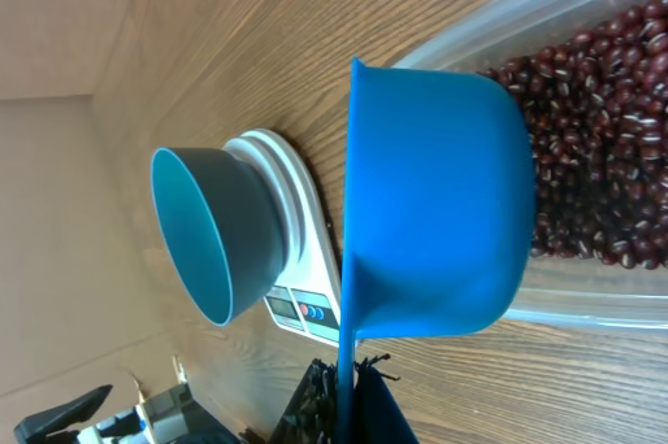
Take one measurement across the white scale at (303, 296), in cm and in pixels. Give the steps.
Physical size ≈ 21.5 cm
Edge pixels: (260, 129), (316, 338)
Size in pixels = √((316 − 260)² + (338 − 129)²) = 216 px
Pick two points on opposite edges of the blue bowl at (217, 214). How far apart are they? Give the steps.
Physical size ≈ 13.7 cm
Edge pixels: (192, 148), (249, 305)
Size in pixels = √((249 − 192)² + (305 − 148)²) = 167 px
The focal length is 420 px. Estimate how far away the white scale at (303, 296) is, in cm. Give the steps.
Depth = focal length × physical size / size in pixels = 420 × 21.5 / 216 = 41.8 cm
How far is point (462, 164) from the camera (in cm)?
10.1
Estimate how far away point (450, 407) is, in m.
0.33
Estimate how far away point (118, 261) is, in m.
1.06
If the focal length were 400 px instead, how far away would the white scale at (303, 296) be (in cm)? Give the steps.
Depth = focal length × physical size / size in pixels = 400 × 21.5 / 216 = 39.8 cm
